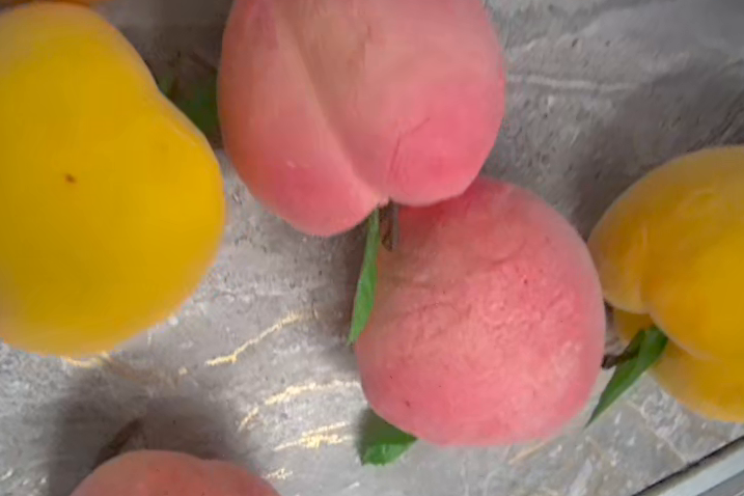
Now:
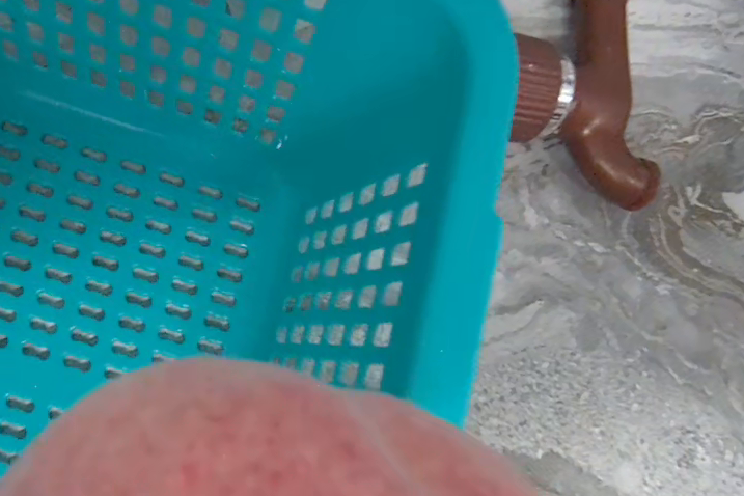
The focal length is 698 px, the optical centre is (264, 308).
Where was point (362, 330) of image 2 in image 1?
out of view
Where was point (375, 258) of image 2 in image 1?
out of view
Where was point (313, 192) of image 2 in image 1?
out of view
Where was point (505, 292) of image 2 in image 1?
out of view
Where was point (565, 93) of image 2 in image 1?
out of view
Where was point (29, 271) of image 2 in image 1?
out of view
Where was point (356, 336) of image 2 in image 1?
out of view
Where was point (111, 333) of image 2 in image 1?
out of view
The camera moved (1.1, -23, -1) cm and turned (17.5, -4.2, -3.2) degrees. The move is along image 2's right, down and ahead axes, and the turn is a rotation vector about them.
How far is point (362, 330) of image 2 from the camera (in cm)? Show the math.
Match in image 1: out of view, so can't triangulate
Depth by eye ≈ 19.8 cm
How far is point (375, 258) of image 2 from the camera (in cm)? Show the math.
Match in image 1: out of view, so can't triangulate
Depth by eye ≈ 20.2 cm
